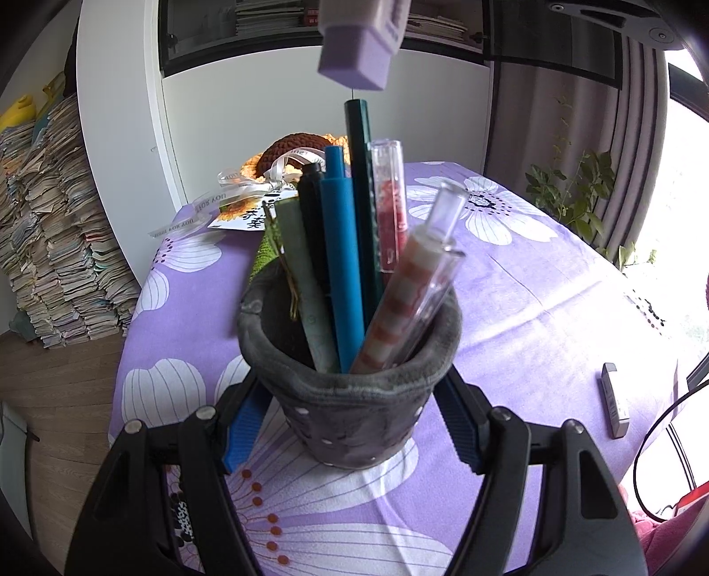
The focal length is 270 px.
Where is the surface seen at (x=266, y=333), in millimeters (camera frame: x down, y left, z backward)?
(14, 29, -83)

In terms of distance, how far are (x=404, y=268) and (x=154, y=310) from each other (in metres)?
0.259

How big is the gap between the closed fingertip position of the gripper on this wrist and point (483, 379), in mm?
95

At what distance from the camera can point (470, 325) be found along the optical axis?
0.647 ft

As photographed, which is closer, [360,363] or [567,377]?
[360,363]

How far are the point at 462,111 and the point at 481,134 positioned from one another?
0.419ft

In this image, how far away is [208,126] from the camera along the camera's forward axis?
0.545m

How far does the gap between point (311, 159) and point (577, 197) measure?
742mm

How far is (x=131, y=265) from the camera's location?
2.063 feet

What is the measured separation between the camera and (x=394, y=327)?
7.0 cm

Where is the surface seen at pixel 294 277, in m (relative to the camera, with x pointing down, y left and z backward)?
(-0.004, 0.021, -0.089)

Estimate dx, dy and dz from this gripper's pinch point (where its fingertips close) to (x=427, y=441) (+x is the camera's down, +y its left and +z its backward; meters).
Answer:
(0.052, -0.041, -0.004)

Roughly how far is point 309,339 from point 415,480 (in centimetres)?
10.0

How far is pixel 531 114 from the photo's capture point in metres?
0.641

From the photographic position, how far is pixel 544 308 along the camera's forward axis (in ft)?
0.679

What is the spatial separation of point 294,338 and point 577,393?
0.662ft

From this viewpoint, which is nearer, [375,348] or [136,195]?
[375,348]

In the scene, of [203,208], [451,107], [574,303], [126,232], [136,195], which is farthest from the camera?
[451,107]

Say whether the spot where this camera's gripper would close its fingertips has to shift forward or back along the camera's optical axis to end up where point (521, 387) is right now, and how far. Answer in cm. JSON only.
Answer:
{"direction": "forward", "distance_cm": 2.4}

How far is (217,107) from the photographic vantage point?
0.522 m

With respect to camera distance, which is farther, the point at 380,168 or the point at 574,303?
the point at 574,303

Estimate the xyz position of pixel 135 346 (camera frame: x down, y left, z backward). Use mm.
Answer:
(50, 196, -178)

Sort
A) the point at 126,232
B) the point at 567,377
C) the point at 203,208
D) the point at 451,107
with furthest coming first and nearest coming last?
the point at 451,107 → the point at 126,232 → the point at 203,208 → the point at 567,377

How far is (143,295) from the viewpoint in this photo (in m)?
0.227

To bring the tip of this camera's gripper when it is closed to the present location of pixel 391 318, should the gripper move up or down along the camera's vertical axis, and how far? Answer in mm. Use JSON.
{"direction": "up", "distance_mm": 27}

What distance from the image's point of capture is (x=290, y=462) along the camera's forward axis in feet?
0.413

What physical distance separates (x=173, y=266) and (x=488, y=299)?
33.7 centimetres
